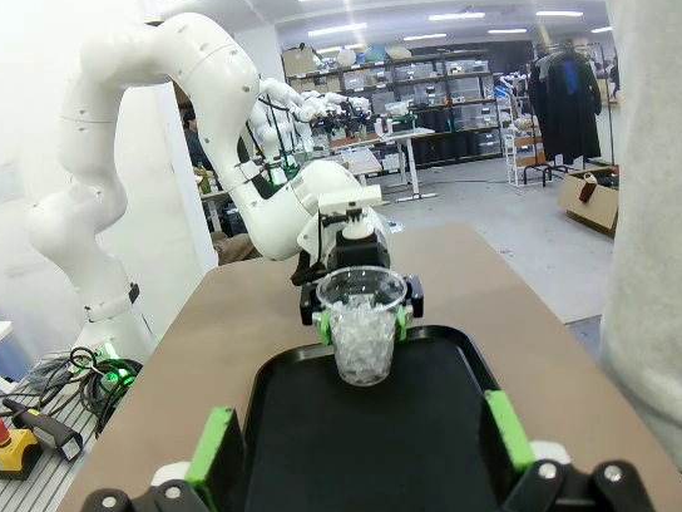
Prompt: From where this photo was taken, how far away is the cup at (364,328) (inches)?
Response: 17.2 inches

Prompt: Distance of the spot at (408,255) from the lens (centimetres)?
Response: 83.4 centimetres

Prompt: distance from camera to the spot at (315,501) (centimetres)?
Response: 34.4 centimetres

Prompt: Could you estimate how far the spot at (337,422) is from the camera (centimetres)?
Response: 44.0 centimetres

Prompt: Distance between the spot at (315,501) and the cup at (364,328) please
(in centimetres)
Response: 16.9 centimetres

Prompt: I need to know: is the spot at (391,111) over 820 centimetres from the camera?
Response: no

